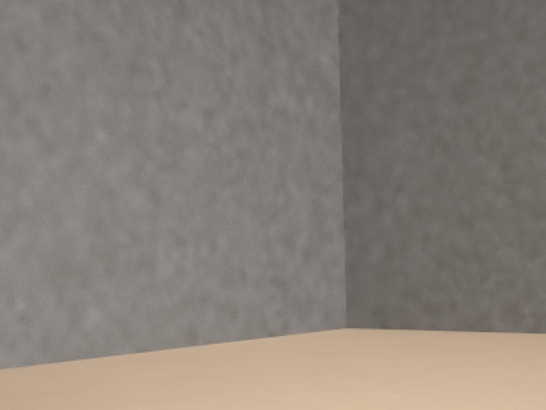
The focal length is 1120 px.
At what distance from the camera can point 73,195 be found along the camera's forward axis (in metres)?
4.51

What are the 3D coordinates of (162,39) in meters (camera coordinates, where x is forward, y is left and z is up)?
(4.89, 0.48, 0.72)

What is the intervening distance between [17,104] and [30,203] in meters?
0.38

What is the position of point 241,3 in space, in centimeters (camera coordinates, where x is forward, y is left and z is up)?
(527, 15, 96)

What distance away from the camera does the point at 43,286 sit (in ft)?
14.4

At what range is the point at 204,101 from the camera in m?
5.07

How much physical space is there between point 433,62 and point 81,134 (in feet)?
5.98

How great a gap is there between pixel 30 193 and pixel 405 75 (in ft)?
6.72

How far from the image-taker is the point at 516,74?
5.10 m

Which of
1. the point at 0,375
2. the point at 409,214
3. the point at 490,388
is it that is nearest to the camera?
the point at 490,388

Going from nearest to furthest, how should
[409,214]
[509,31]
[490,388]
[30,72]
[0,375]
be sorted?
1. [490,388]
2. [0,375]
3. [30,72]
4. [509,31]
5. [409,214]

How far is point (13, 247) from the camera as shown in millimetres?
4305

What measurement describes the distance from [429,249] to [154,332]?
1.42 meters

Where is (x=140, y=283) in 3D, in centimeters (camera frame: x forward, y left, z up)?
(476, 54, -31)

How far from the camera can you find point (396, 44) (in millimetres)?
5568

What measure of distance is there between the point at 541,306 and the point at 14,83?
2.47 m

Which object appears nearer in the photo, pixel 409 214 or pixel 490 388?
pixel 490 388

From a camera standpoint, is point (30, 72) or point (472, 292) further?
point (472, 292)

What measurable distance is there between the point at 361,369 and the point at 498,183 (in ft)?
5.44

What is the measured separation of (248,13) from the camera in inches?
209

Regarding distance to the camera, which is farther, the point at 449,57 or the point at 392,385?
the point at 449,57

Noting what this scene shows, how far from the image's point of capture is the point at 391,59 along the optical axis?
5589 mm

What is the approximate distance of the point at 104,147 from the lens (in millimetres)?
4638
